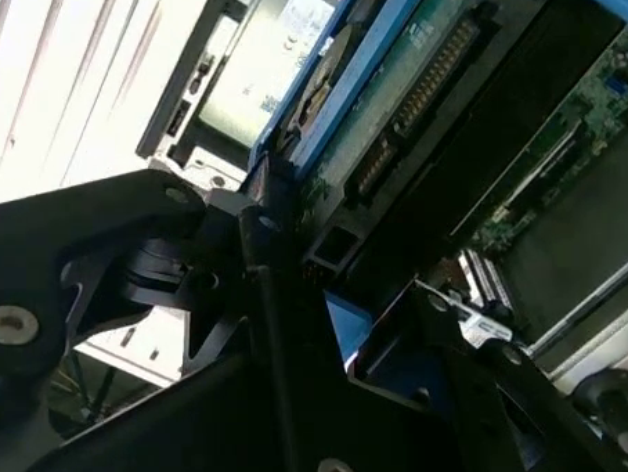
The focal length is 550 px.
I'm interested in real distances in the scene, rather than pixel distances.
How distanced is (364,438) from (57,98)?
0.53 metres

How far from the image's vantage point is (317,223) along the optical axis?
0.13 metres

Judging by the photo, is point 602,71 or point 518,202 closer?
point 602,71

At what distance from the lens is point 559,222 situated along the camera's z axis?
51.4cm

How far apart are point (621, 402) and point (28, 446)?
75.6 cm

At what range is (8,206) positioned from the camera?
0.284ft

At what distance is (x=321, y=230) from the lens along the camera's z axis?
12.4 cm

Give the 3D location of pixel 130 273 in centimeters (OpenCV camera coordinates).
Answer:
(-3.6, 0.7, 10.7)

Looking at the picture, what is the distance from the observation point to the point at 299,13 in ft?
1.04

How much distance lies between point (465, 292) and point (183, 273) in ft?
1.21

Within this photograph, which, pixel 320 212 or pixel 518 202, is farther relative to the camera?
pixel 518 202

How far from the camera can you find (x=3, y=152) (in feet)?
1.77

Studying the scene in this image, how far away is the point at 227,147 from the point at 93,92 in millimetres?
223

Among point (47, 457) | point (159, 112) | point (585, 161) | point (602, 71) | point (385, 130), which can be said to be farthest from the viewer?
point (585, 161)

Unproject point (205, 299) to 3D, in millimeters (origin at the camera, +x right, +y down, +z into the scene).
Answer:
(-23, 13, 114)

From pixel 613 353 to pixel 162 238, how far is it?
698mm

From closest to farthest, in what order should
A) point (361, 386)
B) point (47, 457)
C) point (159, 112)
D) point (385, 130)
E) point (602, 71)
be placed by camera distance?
point (47, 457)
point (361, 386)
point (385, 130)
point (159, 112)
point (602, 71)

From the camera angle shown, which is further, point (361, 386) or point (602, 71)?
point (602, 71)

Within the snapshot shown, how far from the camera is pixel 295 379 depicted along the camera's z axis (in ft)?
0.26

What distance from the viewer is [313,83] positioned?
0.20 meters

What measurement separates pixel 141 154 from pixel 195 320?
26.2 centimetres

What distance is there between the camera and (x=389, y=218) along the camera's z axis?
0.399 ft

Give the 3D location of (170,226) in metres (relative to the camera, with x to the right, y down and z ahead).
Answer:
(-0.028, -0.002, 0.106)
